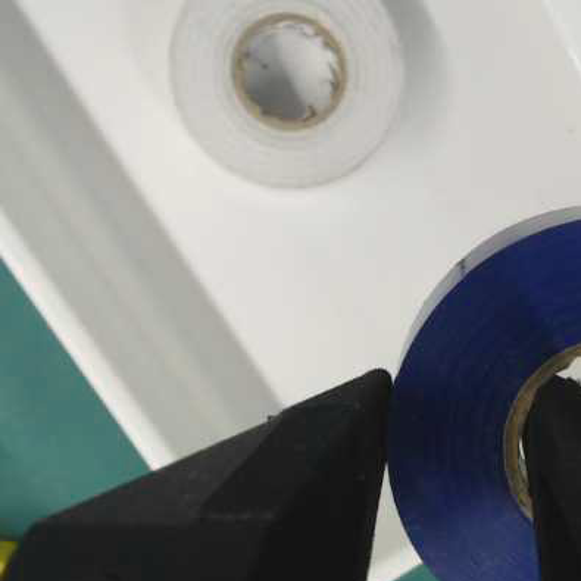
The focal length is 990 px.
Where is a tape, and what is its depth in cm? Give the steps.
Location: (286, 84)
Opposite edges: (175, 93), (400, 93)
Span in pixels = 400 - 175 = 225 px
True span: about 7.8 cm
Distance = focal length * true span / span in pixels = 990 * 7.8 / 225 = 34.3 cm
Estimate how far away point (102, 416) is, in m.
0.377
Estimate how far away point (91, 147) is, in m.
0.362
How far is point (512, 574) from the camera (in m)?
0.158
